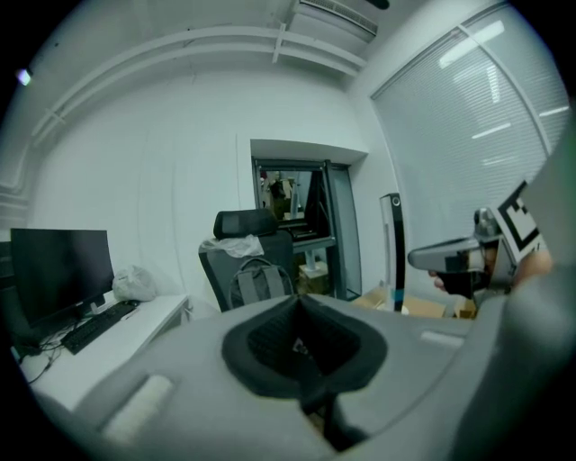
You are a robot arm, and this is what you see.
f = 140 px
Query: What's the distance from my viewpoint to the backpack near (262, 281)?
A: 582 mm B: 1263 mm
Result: A
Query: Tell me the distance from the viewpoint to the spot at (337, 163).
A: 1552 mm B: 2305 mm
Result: A
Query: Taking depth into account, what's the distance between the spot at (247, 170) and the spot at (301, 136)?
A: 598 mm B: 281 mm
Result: A
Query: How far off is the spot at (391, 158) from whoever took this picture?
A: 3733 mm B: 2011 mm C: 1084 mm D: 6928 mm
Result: C
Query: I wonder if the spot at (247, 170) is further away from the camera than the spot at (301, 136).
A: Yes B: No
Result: B
